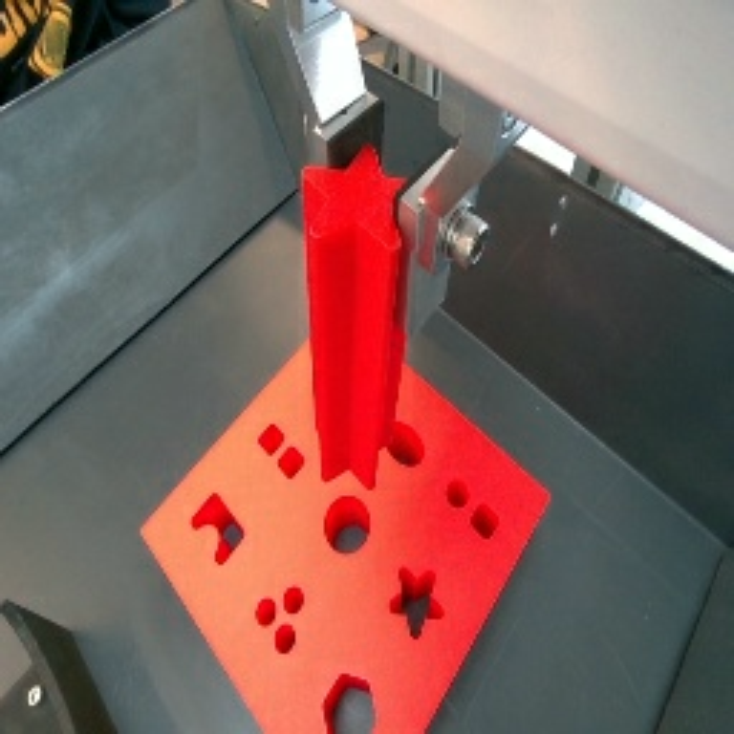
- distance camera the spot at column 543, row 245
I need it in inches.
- 15.2 in or so.
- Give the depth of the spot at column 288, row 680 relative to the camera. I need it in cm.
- It's roughly 29.8 cm from the lens.
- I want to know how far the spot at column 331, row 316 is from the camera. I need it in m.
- Maybe 0.137 m.
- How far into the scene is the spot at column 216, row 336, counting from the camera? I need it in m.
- Somewhere near 0.495 m.
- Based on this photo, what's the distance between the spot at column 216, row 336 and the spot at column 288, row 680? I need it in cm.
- roughly 29.0 cm
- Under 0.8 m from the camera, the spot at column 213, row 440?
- Yes.
